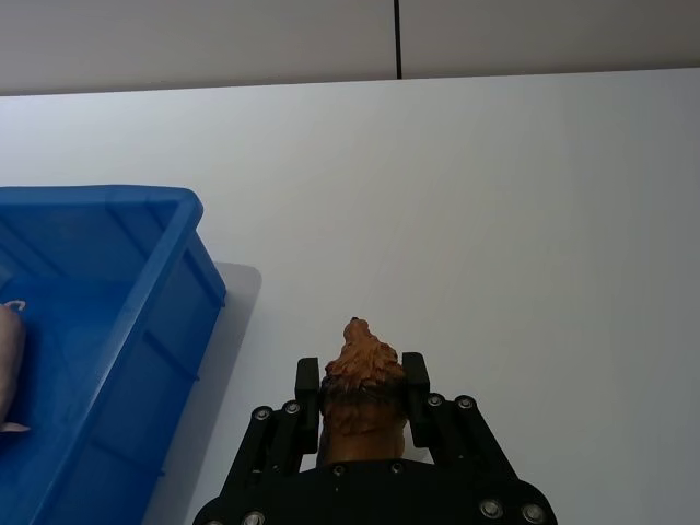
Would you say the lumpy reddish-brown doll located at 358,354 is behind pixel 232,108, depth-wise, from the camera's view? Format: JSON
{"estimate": false}

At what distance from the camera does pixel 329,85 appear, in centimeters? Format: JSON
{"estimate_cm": 39.9}

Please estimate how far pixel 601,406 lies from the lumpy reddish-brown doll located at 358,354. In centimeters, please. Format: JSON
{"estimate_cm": 11.6}

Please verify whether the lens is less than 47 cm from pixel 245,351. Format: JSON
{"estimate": true}

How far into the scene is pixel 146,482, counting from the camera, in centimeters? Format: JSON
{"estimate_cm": 18.8}

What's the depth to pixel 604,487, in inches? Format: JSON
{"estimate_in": 6.7}

